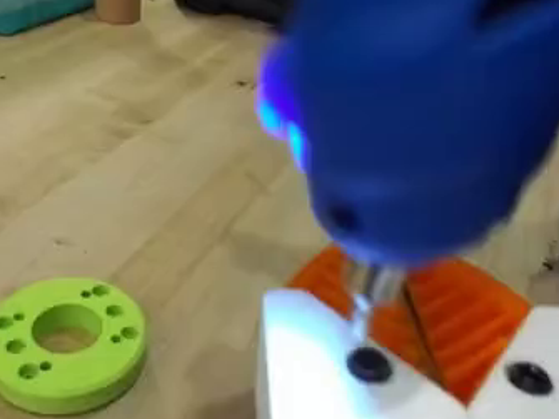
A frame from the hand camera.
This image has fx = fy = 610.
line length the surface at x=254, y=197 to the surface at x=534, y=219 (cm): 24.9
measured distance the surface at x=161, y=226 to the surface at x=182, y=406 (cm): 15.9
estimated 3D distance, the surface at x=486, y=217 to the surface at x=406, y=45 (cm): 3.0
